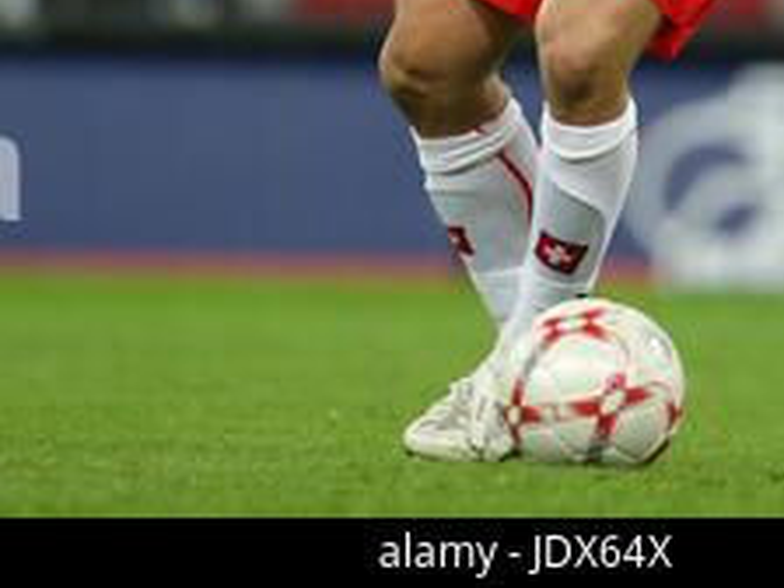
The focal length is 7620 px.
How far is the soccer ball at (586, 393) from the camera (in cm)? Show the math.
Endpoints: (510, 384), (685, 384)
True size ≈ 28.6 cm
Size in pixels = 685 - 510 = 175 px
Depth = focal length × true size / size in pixels = 7620 × 28.6 / 175 = 1245.3 cm
